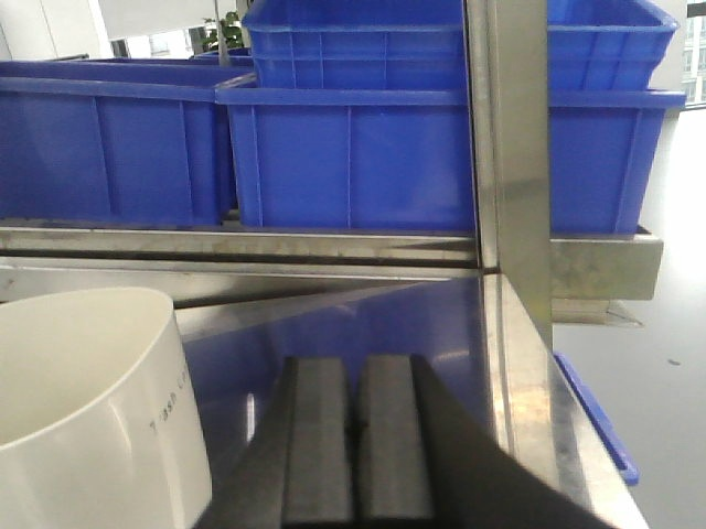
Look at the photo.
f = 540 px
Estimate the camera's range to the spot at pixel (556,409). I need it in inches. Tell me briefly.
The distance between the lens and the spot at pixel (556,409) is 12.4 in.
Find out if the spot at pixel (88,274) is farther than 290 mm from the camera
yes
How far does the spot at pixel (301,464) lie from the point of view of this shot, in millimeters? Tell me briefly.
The camera is separated from the spot at pixel (301,464) by 82 mm.
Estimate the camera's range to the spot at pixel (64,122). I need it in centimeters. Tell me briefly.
The range from the camera to the spot at pixel (64,122) is 62.3 cm.
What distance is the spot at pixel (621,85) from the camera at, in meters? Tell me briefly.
Along the camera's viewing axis, the spot at pixel (621,85) is 0.539 m out.
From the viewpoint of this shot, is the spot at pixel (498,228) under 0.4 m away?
no
